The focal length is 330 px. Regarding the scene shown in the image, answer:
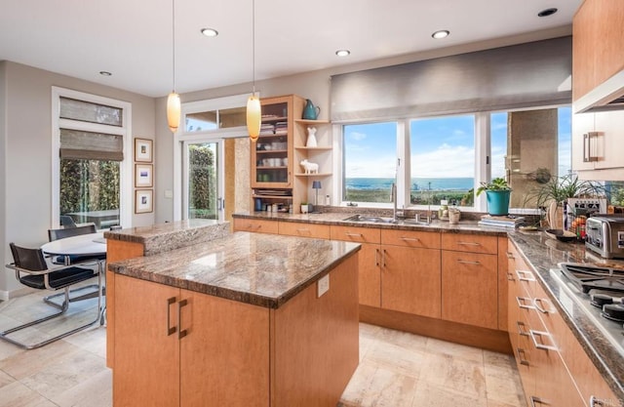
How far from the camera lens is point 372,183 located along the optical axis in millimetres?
3873

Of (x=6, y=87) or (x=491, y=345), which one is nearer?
(x=491, y=345)

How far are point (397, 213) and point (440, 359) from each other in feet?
4.97

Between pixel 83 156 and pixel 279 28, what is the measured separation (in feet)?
10.8

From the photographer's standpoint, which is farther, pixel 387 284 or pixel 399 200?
pixel 399 200

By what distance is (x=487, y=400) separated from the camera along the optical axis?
2.03m

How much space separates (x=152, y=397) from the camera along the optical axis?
5.04 ft

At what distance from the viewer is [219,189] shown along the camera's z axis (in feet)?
15.8

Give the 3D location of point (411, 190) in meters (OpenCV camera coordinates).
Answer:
(1.13, -0.14, 3.68)

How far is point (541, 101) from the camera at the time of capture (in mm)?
2896

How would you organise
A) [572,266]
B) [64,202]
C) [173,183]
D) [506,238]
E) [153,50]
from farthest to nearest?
[173,183] > [64,202] > [153,50] > [506,238] > [572,266]

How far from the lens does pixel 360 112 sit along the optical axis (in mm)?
3707

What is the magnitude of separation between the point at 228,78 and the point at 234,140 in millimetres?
898

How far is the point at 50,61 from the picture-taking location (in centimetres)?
372

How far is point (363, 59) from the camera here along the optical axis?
12.0ft

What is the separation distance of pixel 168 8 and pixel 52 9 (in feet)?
3.11

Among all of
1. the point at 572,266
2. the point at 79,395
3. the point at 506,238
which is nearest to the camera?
the point at 572,266

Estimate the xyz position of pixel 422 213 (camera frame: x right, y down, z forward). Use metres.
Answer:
(1.18, 0.10, 3.48)

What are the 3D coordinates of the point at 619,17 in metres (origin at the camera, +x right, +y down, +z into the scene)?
(1.35, -0.82, 1.43)

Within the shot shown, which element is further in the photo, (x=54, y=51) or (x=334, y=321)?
(x=54, y=51)

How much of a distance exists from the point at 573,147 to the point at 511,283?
3.45 ft

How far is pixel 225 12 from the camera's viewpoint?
106 inches

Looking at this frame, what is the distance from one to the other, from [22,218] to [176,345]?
12.1 feet
